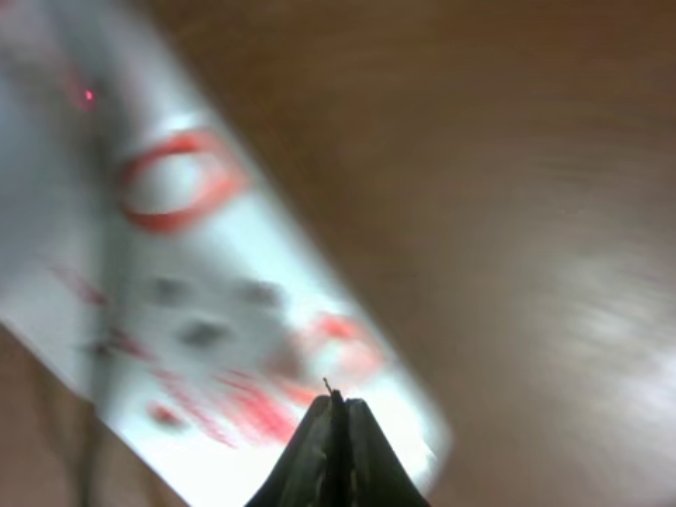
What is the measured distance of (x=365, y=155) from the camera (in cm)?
12.1

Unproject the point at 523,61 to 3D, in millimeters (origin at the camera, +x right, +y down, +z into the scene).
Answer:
(48, -50, 117)

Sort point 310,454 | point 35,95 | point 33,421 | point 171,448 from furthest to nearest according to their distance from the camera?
1. point 33,421
2. point 171,448
3. point 35,95
4. point 310,454

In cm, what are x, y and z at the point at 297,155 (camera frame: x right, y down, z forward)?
(-1.0, -2.6, 12.1)

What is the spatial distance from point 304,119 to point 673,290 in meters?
0.119

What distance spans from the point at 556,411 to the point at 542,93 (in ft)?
0.318

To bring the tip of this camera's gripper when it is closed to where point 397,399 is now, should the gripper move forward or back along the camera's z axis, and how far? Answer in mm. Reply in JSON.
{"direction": "forward", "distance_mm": 24}

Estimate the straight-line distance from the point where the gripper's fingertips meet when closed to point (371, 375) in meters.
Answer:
0.022

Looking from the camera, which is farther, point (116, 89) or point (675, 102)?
point (675, 102)

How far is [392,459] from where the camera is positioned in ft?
0.220

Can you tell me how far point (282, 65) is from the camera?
0.115 meters

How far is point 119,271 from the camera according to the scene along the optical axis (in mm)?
102

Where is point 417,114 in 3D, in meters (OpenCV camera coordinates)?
(0.021, -0.036, 0.119)

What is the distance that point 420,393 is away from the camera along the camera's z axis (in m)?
0.141

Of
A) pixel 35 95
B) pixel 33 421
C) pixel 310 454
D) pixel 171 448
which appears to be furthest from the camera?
pixel 33 421

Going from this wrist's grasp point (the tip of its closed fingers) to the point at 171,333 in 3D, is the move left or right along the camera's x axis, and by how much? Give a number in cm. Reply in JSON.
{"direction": "left", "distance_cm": 4.0}

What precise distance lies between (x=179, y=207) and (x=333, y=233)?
0.043 metres

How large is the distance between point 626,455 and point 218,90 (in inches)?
6.64

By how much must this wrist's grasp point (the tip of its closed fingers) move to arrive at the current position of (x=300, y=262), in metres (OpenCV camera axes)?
(-0.010, -0.033, 0.013)

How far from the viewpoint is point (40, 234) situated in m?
0.099

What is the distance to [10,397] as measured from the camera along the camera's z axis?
13.7 cm

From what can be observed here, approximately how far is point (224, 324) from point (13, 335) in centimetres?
7.2

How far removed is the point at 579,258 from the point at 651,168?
31mm

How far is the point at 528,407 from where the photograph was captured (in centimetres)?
14.3

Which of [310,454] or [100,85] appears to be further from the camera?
[100,85]

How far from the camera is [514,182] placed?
125 millimetres
